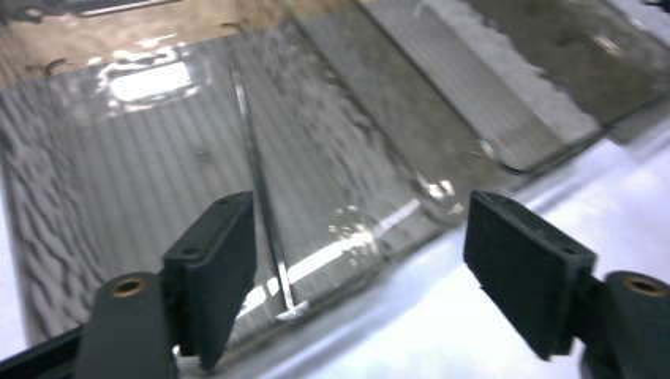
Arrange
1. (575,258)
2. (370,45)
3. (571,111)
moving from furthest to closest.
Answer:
(571,111)
(370,45)
(575,258)

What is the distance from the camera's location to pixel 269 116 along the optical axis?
0.257 meters

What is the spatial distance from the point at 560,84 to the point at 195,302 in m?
0.313

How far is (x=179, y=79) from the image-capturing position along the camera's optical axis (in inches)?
10.36

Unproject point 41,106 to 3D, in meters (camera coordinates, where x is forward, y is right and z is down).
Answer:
(0.208, -0.179, -0.051)

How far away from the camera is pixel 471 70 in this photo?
1.047ft

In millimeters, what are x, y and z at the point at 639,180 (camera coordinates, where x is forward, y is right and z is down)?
(284, 254, -8)

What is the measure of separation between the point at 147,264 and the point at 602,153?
36.0cm

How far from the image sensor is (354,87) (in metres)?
0.261

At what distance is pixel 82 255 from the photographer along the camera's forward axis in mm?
170

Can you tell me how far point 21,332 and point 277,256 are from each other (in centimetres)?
11.8

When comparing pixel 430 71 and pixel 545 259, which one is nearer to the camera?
pixel 545 259

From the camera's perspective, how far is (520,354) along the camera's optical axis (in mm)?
201

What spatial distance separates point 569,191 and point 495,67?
0.131 metres

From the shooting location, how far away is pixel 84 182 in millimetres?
211

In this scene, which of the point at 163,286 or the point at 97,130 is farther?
the point at 97,130

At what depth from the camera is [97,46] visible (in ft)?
0.867

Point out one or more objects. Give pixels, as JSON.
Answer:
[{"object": "chopstick", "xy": [261, 206]}]
